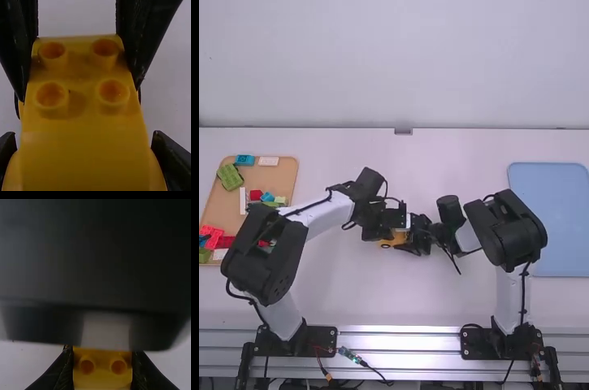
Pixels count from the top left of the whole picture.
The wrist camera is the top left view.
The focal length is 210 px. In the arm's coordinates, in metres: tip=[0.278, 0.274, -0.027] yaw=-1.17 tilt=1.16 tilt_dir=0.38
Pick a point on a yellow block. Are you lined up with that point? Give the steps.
Yellow block: at (80, 96)
Spot straight below the gripper: (84, 143)
Gap right in the image ≈ -0.002 m
Gap up in the image ≈ -0.002 m
Image right, in the arm's axes = (cos(yaw), sin(yaw)) = (cos(-1.17), sin(-1.17)) = (0.390, -0.921)
Image up, in the arm's axes = (-sin(yaw), cos(yaw)) = (0.921, 0.390)
Move = gap right * image right + gap up * image up = -0.002 * (0.390, -0.921) + (-0.002) * (0.921, 0.390) = (-0.003, 0.001) m
Goal = tip + move = (0.278, 0.274) + (-0.003, 0.001) = (0.275, 0.275) m
Length of the move = sqrt((-0.003)^2 + 0.001^2) = 0.003 m
Lined up (within 0.02 m)? 0.003 < 0.02, so yes
